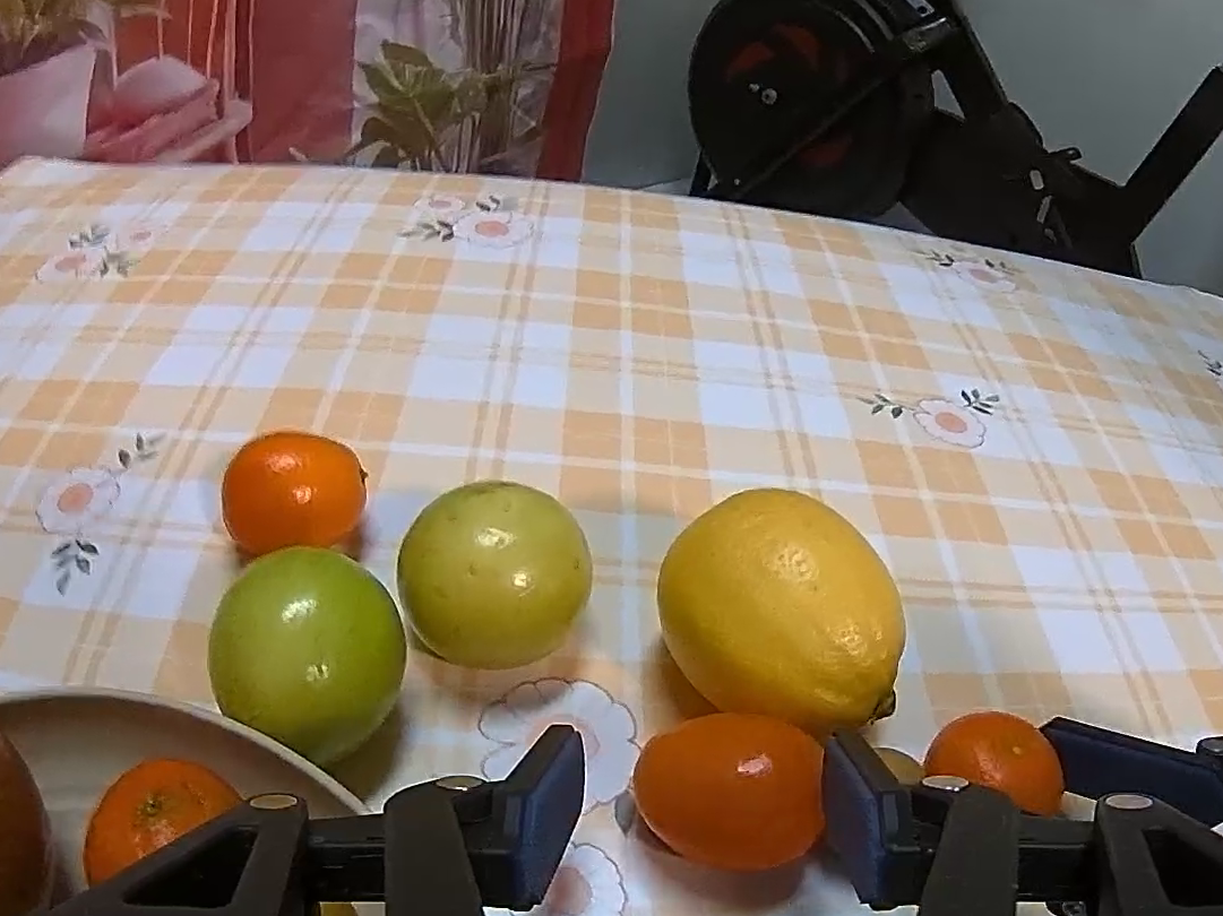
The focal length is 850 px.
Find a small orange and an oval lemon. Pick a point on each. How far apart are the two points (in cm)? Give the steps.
Small orange: pixel (293, 487), depth: about 20.2 cm
Oval lemon: pixel (783, 620), depth: about 18.1 cm
Offset across the image: about 12.7 cm
Depth offset = 20.2 - 18.1 = 2.1 cm
Total distance = sqrt(offset across the image^2 + depth offset^2) = sqrt(12.7^2 + 2.1^2) = 12.9 cm
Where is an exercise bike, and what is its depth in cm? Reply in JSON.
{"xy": [815, 74], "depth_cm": 117.1}
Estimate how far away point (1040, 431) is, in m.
0.336
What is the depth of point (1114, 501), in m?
0.311
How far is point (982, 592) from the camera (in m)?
0.262
